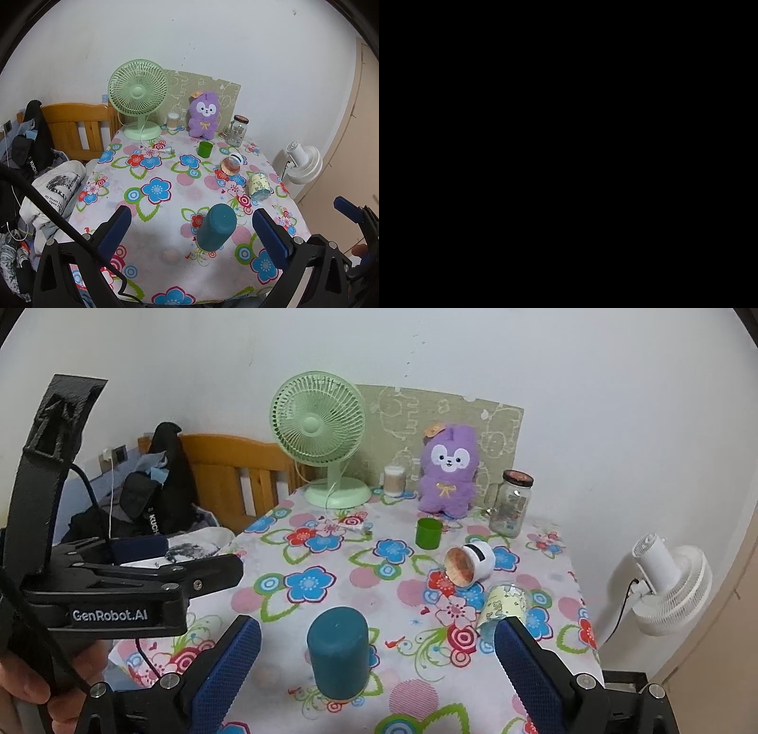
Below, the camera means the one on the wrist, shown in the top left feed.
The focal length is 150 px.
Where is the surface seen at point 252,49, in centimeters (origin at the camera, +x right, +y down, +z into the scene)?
(30.8, -57.6, 50.2)

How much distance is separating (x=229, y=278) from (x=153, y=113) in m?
0.729

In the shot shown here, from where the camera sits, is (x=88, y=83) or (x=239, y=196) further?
(x=88, y=83)

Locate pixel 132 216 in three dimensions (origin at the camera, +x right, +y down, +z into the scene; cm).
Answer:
(-13.9, 12.2, 31.5)

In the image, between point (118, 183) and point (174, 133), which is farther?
point (174, 133)

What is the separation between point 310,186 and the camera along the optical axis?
1.085 m

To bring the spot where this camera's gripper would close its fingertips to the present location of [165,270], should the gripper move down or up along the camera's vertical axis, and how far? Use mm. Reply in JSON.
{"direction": "down", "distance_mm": 173}

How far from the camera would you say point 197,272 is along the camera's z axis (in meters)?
0.237

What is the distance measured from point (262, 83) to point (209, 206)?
0.688 m

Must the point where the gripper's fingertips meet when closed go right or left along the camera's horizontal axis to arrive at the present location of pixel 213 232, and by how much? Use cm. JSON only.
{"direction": "right", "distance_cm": 3.7}

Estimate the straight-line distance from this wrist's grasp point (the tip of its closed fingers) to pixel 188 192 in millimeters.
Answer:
282

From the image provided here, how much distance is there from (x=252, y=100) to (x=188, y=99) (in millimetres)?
345

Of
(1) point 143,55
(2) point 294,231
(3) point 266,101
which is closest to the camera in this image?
(2) point 294,231

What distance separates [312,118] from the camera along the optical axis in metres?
0.752

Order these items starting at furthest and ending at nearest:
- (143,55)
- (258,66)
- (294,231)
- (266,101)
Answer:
(266,101), (258,66), (143,55), (294,231)

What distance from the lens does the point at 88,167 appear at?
619 millimetres

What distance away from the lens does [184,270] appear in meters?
0.237

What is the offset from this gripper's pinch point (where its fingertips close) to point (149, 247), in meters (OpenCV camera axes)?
(-0.088, 0.139, 0.134)

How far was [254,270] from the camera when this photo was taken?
0.804 feet

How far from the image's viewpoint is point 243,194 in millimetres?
443

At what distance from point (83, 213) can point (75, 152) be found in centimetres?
67.7

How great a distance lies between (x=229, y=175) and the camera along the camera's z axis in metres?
0.500

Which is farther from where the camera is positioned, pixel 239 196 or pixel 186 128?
pixel 186 128

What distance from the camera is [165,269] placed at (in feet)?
0.765

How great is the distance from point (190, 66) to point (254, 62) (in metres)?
0.331

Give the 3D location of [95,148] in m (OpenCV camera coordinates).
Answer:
(-0.562, -0.101, 0.725)

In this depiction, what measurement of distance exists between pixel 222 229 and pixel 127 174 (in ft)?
1.076
